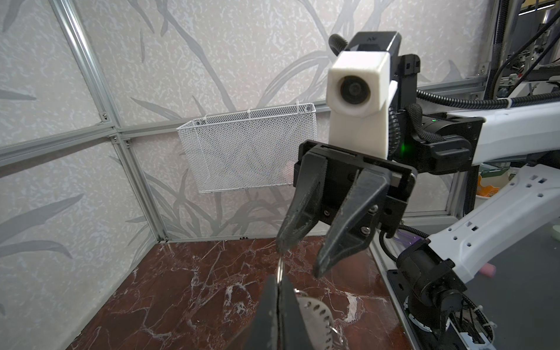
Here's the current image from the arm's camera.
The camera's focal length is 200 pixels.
What's the depth of the surface at 112,254 in this frame? approximately 0.585 m
I want to know how far the surface at 230,227 is from the camera. approximately 0.747 m
please estimate depth for the surface at 339,127 approximately 0.170 m
How much distance separates the camera from the surface at 414,177? approximately 0.150 m
